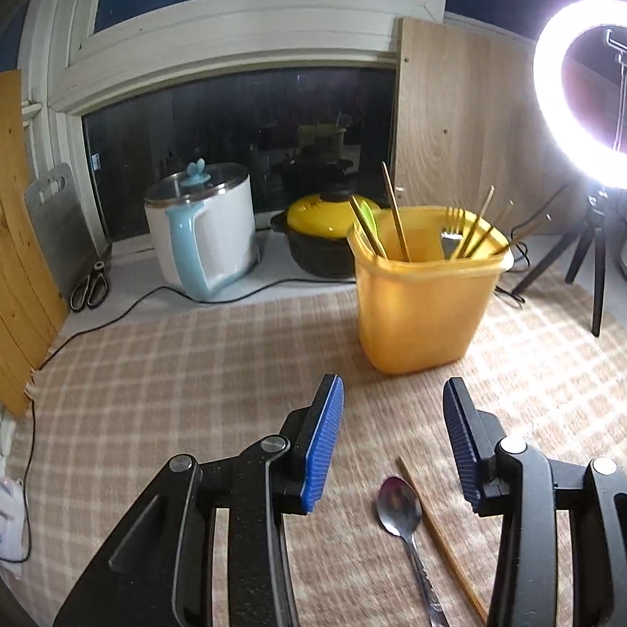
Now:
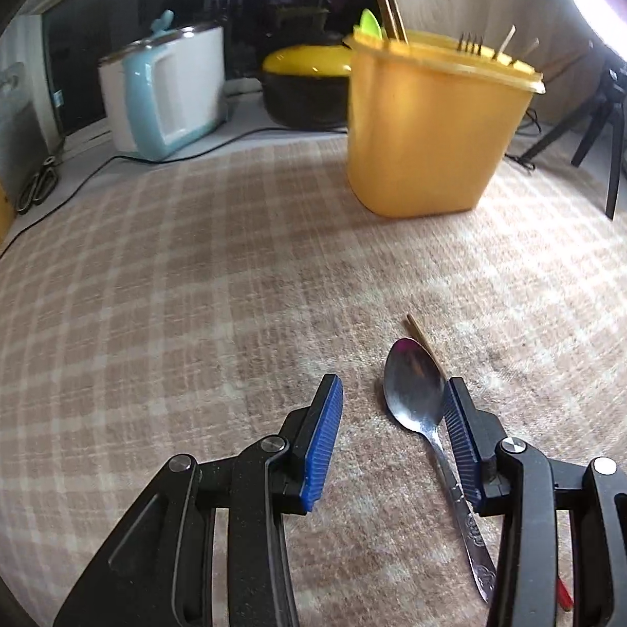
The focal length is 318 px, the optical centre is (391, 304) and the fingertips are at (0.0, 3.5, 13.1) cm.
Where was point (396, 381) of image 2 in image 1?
[386, 503]
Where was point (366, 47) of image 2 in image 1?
[362, 256]
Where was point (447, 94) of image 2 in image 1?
[426, 292]
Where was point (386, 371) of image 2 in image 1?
[380, 495]
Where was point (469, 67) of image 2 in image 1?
[441, 272]
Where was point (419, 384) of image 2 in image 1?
[401, 505]
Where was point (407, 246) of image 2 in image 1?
[403, 400]
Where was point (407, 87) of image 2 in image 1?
[394, 293]
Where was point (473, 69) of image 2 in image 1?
[444, 272]
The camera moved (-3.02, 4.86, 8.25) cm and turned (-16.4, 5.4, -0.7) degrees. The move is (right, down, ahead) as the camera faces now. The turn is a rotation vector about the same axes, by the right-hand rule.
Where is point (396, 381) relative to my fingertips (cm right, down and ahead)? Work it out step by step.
Same point in image 1: (386, 503)
Lens distortion: significant, but it mostly cancels in the depth
Without the rotation = (386, 503) rotated by (16.4, -5.4, 0.7) degrees = (356, 393)
Disparity in x = 356 - 396 = -40 px
Pixels from centre = 356 - 391 = -35 px
Depth = (focal length * move right - pixels from centre * move ahead) / disparity = (318 * (-3.02) - (-35) * 8.25) / (-40) = (-960.36 - (-288.75)) / (-40) = -671.61 / (-40) = 16.8 cm
Right of the camera = (x - centre x) * depth / focal length = (396 - 391) * 16.8 / 318 = 0.3 cm
Down from the camera = (y - centre y) * depth / focal length = (381 - 304) * 16.8 / 318 = 4.1 cm
From the fingertips = (right, down, depth) - fingertips = (0.3, 4.1, 16.8) - (0.0, 3.5, 13.1) = (0.3, 0.6, 3.7) cm
Would the fingertips close on that exact spot? no
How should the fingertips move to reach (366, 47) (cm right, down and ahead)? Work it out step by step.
Same point in image 1: (362, 256)
Lens distortion: too large to triangulate
Estimated depth ≈ 14.4 cm
Right of the camera ≈ -1.5 cm
Down from the camera ≈ -15.5 cm
From the fingertips = (right, down, depth) - fingertips = (-1.5, -15.5, 14.4) - (0.0, 3.5, 13.1) = (-1.5, -19.0, 1.3) cm
Would the fingertips close on that exact spot? no
